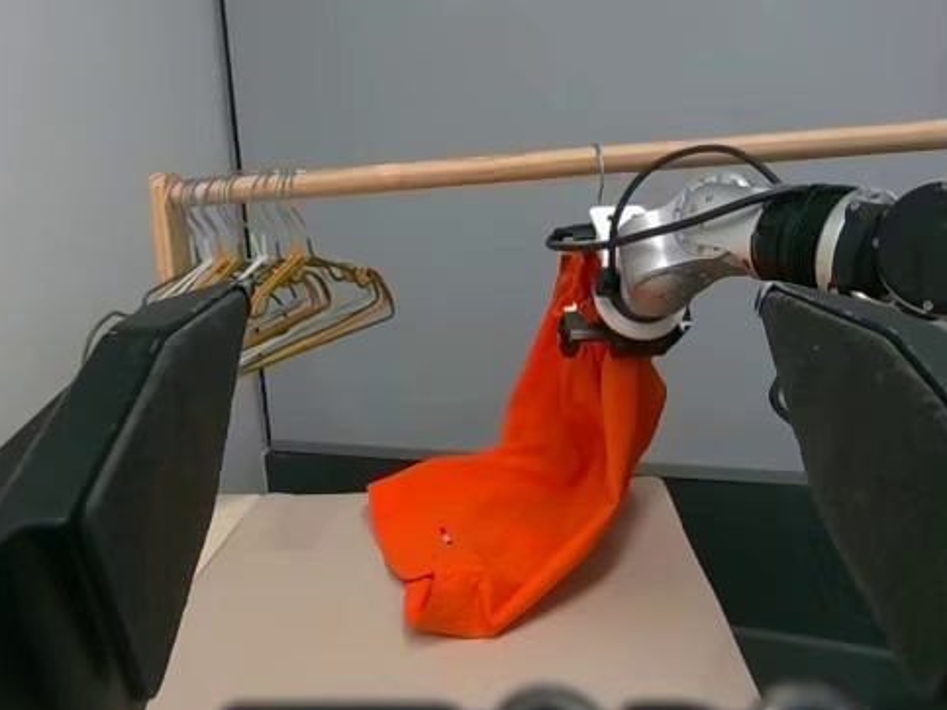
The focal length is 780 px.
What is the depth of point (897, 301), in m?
0.37
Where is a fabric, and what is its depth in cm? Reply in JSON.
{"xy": [481, 530], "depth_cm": 60.6}
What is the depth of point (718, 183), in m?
0.48
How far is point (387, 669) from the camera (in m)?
0.47
